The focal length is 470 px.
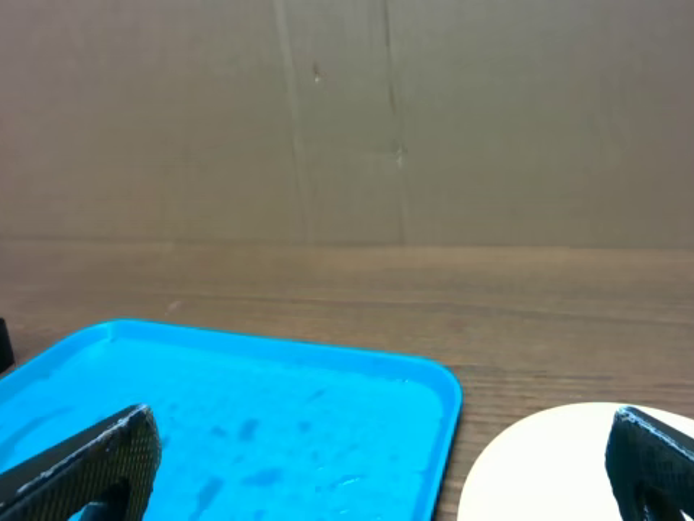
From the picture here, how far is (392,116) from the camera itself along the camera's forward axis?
1.918 ft

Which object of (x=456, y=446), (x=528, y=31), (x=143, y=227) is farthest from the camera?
(x=143, y=227)

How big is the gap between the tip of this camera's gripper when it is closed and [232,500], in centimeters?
25.5

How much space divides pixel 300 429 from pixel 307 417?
0.013 m

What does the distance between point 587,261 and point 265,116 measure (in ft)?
1.494

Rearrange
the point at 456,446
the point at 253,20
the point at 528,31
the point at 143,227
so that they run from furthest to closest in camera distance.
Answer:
the point at 143,227
the point at 253,20
the point at 528,31
the point at 456,446

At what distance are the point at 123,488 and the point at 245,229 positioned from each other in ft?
2.176

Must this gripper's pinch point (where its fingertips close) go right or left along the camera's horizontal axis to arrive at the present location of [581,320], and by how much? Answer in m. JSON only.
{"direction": "right", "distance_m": 0.220}

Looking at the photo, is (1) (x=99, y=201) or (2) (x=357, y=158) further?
(1) (x=99, y=201)

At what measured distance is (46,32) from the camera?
704 millimetres

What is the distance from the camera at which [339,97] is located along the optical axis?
59.8cm

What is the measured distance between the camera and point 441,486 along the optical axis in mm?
286

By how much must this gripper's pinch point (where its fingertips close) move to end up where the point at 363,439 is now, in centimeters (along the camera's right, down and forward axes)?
(0.6, 9.3, 24.1)

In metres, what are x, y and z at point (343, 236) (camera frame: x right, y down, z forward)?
(-0.004, -0.034, 0.680)

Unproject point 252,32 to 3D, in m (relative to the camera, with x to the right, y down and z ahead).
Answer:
(-0.119, -0.289, 0.601)

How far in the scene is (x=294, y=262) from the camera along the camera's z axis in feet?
2.137

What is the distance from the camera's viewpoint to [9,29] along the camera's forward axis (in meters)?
0.725

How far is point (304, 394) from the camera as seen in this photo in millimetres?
392

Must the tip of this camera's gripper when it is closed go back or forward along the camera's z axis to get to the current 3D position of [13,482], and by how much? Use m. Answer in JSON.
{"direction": "back", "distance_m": 0.029}

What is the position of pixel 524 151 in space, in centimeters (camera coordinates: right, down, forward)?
(21.3, -13.1, 54.8)

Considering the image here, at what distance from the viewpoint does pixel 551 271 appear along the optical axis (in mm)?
532

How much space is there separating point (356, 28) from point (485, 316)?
36.8cm

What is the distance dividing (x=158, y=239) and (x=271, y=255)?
0.779 ft

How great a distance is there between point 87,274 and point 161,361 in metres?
0.320

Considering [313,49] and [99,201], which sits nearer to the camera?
[313,49]

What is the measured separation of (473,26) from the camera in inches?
20.16
